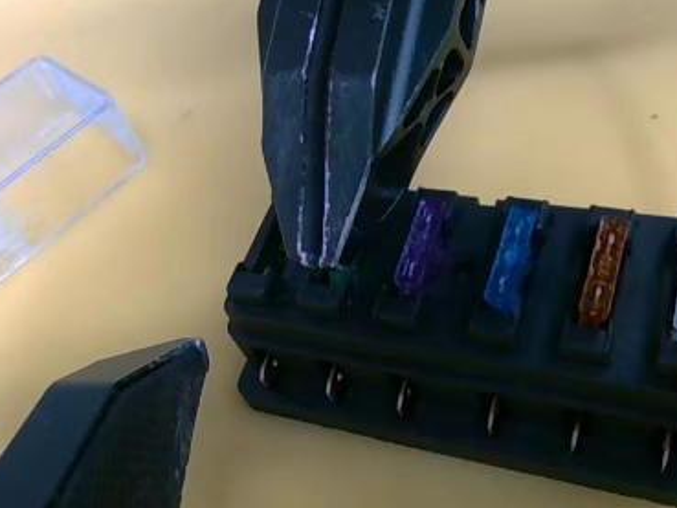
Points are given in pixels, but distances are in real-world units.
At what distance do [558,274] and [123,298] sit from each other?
3.90 inches

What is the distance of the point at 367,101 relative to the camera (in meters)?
0.104

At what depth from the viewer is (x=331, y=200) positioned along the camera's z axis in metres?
0.112

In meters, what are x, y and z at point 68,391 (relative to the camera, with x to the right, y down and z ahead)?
(-0.028, 0.015, 0.077)

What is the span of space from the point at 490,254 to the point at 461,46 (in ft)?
0.122

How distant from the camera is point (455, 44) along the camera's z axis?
0.113 m

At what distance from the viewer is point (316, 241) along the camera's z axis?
0.118 m

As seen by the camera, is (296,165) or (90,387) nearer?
(90,387)

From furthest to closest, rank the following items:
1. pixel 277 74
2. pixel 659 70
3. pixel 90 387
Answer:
pixel 659 70
pixel 277 74
pixel 90 387

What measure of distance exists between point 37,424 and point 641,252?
10.1 centimetres

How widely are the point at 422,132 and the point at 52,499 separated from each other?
0.082 metres

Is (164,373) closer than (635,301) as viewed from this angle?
Yes

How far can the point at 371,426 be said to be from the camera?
5.33 inches

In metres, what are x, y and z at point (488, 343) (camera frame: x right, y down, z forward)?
(0.025, 0.015, 0.120)

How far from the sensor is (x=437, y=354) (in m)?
0.123

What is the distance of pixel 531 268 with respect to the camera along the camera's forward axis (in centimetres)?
12.7

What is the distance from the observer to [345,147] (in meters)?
0.108

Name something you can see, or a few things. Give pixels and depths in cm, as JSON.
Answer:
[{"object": "fuse box", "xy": [483, 356], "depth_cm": 12.0}]
